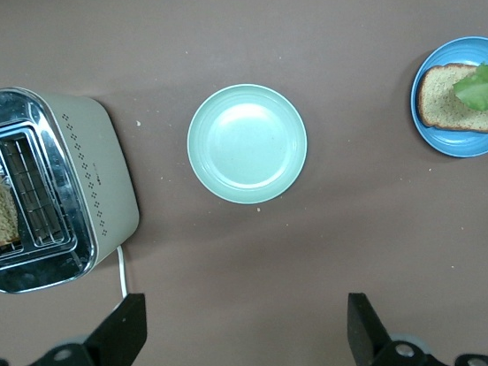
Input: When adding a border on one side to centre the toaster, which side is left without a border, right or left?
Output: right
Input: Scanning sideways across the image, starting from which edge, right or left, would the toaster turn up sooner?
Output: left
